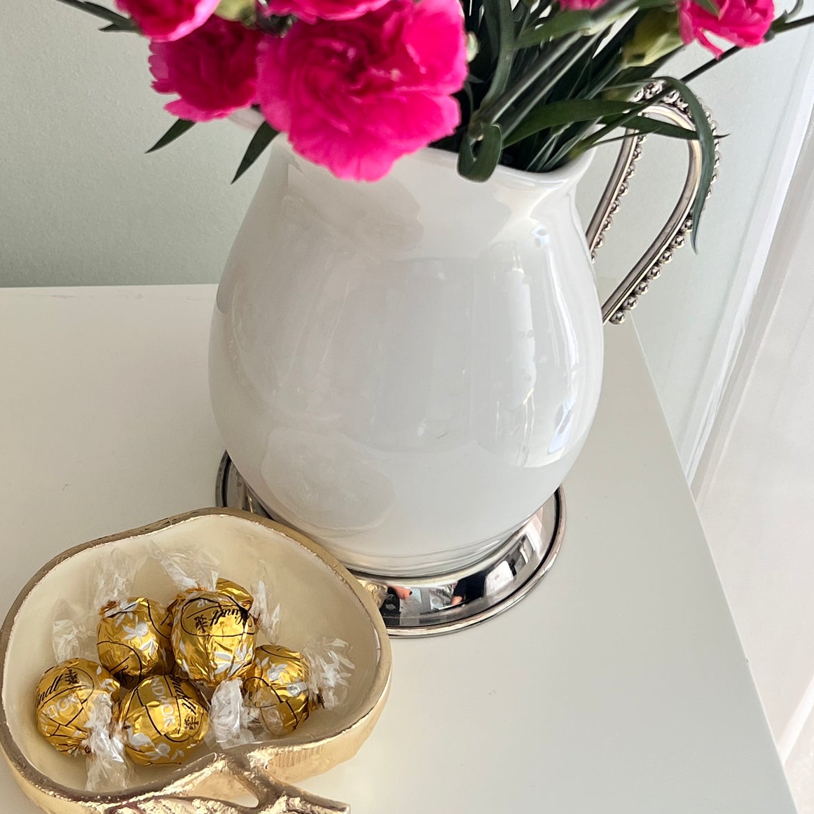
### Check whether the width of the gold-wrapped chocolate truffle at pixel (214, 633) is under 5 centimetres. Return JSON.
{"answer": true}

### how long is the silver pitcher base at pixel (443, 591) actually, not in the image
I need it in centimeters. No need to be exact. Return JSON.
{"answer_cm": 11}

### Please tell me the depth of the silver pitcher base at pixel (443, 591) as seen from the camera. I need it in centimeters. No need to be exact. Return JSON.
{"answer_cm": 56}

